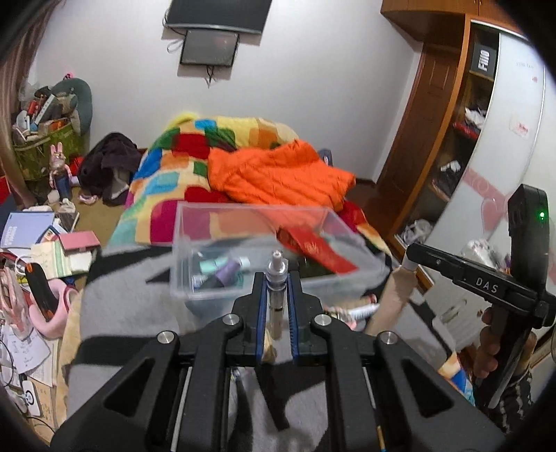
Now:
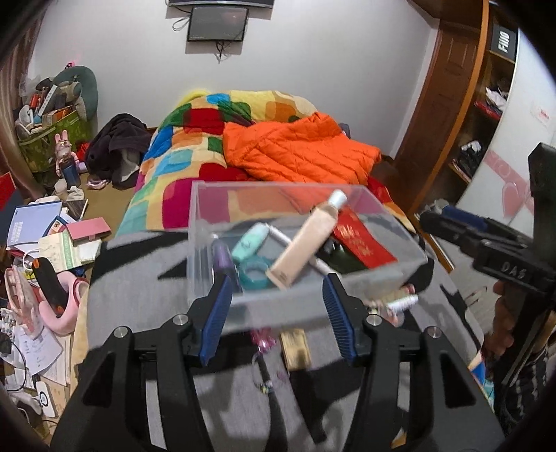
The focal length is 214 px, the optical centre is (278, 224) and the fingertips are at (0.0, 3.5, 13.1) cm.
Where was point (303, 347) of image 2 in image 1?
[271, 343]
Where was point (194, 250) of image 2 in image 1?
[177, 261]
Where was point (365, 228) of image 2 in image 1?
[329, 245]
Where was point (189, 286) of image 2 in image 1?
[171, 290]
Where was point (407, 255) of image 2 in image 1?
[367, 266]
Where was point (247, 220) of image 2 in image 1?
[226, 238]
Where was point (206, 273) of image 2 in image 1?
[187, 281]
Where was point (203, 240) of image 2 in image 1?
[185, 253]
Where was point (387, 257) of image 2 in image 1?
[347, 269]
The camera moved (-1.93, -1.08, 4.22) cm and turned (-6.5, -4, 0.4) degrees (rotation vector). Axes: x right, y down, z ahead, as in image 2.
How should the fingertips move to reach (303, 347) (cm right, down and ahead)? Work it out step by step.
Match in image 1: (271, 343)
Lens distortion: large, but it mostly cancels out here
Corrected for the turn = (271, 343) rotated by (6.5, 4, -0.4) degrees = (287, 313)
Parallax in y = 313 - 347 = -34 px
Pixels from centre = 313 - 224 = 89 px
Depth = (focal length * move down - pixels from centre * move ahead) / parallax = (214 * (-1.08) - 89 * 4.22) / (-34) = (-231.12 - 375.58) / (-34) = -606.7 / (-34) = 17.8 cm
Right of the camera ≈ 2.4 cm
Down from the camera ≈ 11.6 cm
From the fingertips = (right, down, depth) - fingertips = (2.4, 11.6, 17.8) - (0.0, 3.5, 13.1) = (2.4, 8.1, 4.7) cm
Between the fingers? no
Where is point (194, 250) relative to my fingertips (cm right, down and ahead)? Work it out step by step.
Match in image 1: (177, 261)
Lens distortion: too large to triangulate
Depth by eye ≈ 16.4 cm
Right of the camera ≈ -6.9 cm
Down from the camera ≈ 2.1 cm
From the fingertips = (right, down, depth) - fingertips = (-6.9, 2.1, 16.4) - (0.0, 3.5, 13.1) = (-6.9, -1.4, 3.3) cm
Between the fingers? no
